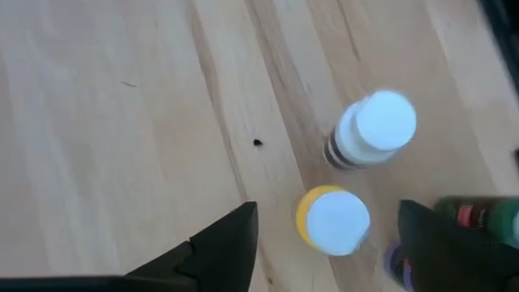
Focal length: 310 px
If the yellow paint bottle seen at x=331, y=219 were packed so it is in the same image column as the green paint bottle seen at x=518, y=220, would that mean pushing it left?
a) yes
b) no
b
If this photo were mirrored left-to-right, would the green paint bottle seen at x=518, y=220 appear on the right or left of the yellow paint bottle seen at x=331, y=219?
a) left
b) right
a
